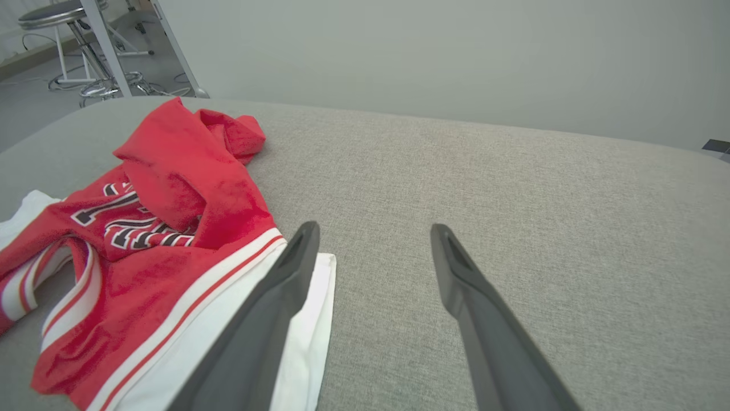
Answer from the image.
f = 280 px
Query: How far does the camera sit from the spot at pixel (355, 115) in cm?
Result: 40.3 cm
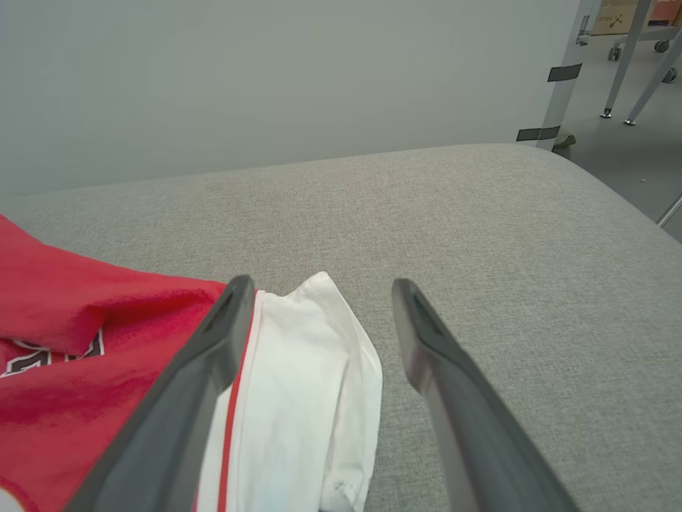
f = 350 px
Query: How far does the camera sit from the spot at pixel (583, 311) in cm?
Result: 22.7 cm
